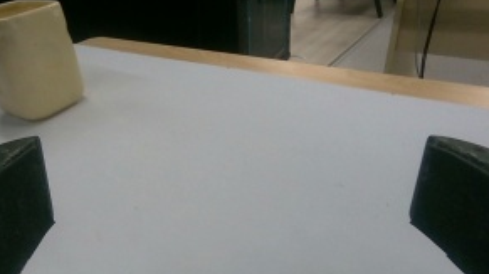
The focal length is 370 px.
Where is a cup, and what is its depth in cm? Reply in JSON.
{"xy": [17, 37], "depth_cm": 35.1}
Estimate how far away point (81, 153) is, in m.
0.340
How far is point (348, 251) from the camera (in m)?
0.214
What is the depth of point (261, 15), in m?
1.804
